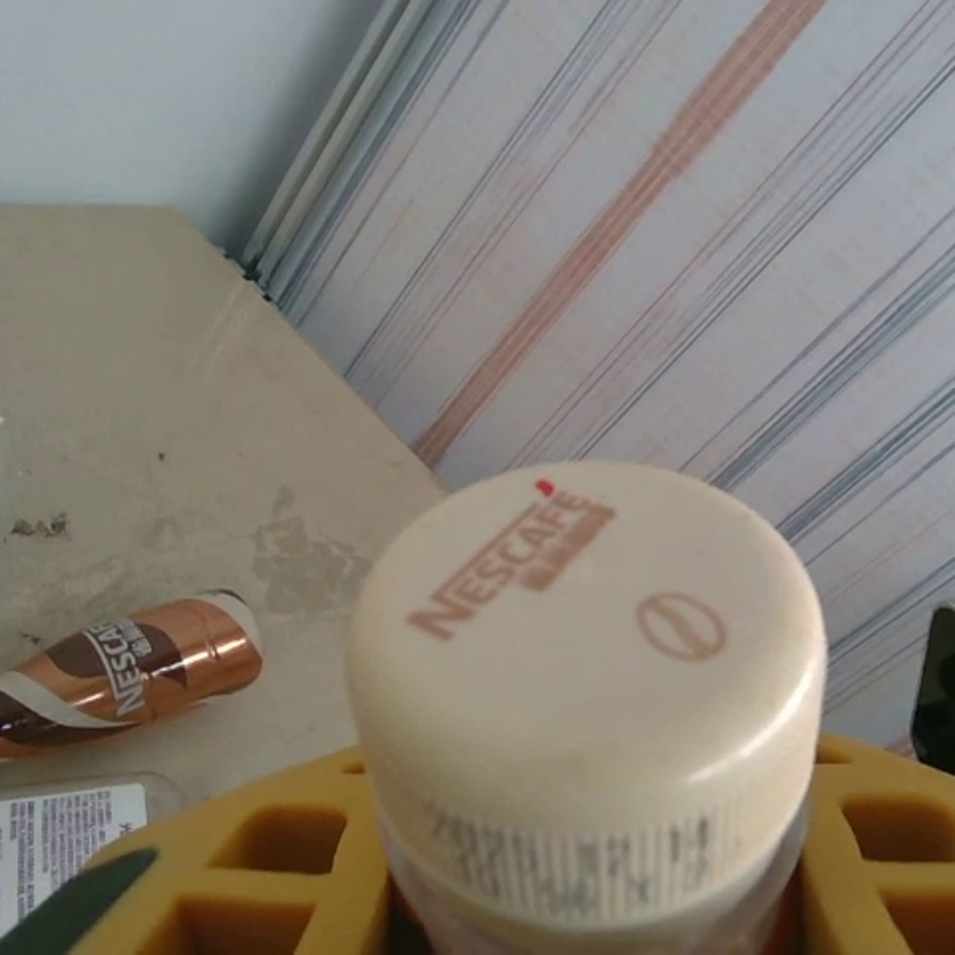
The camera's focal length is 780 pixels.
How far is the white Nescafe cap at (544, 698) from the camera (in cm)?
5.5
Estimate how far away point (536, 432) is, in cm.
75.0
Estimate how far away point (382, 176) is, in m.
0.73
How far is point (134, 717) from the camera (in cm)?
36.6
